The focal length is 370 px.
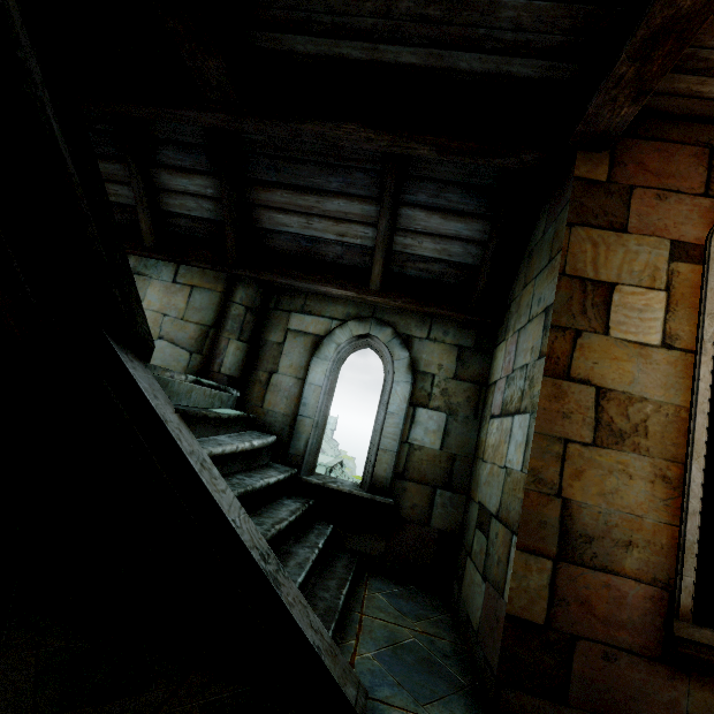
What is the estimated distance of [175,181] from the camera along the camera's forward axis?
4.53 metres

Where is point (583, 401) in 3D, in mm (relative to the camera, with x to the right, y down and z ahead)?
(1670, 331, 2728)

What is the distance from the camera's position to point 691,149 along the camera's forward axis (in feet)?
9.94

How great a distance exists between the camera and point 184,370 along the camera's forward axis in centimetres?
468

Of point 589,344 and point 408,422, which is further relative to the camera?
point 408,422

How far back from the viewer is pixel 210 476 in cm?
257

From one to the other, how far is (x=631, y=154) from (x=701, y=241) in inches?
35.2

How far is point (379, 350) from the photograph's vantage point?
485 cm

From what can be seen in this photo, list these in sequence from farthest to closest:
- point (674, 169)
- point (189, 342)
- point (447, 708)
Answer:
point (189, 342) > point (674, 169) > point (447, 708)

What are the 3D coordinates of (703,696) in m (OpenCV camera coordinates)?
(2.19, 2.15, 2.32)

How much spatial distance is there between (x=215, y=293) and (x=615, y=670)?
5.19 meters

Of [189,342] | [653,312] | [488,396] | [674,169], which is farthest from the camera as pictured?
[189,342]

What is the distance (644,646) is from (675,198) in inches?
129

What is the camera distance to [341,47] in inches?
124

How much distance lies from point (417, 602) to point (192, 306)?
437 cm

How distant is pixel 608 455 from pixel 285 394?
347cm

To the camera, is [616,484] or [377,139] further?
[377,139]

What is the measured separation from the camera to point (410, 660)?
110 inches

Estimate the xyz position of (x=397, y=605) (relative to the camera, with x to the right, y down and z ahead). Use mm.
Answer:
(399, 2469, 3638)

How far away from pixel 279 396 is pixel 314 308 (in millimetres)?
1265

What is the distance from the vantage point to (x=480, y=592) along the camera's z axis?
3.10 meters

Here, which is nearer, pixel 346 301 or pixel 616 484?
pixel 616 484

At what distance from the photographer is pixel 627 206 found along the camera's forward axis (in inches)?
117
